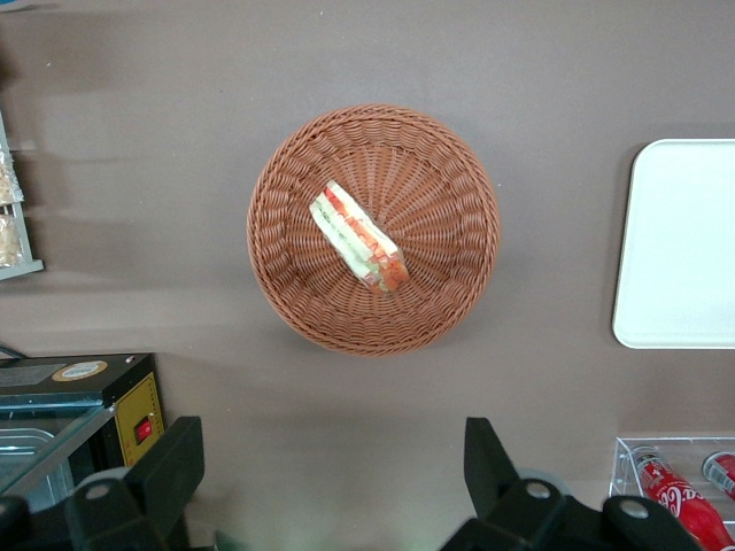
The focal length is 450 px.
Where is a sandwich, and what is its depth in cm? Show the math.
Position in the image: (356, 234)
Endpoints: (341, 255), (374, 225)
Span in pixels = √((374 − 341)² + (255 − 225)²) = 45 px
Physical span ≈ 4.7 cm
Depth = focal length × physical span / span in pixels = 450 × 4.7 / 45 = 47.0 cm
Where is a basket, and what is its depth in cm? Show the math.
Position in the image: (447, 276)
Endpoints: (271, 158), (475, 304)
Span in pixels = √((475 − 271)² + (304 − 158)²) = 251 px
Physical span ≈ 28.8 cm
Depth = focal length × physical span / span in pixels = 450 × 28.8 / 251 = 51.6 cm
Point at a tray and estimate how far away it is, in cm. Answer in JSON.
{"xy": [680, 247], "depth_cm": 55.8}
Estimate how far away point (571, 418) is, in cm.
61.9
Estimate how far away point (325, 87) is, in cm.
52.8
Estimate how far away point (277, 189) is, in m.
0.522
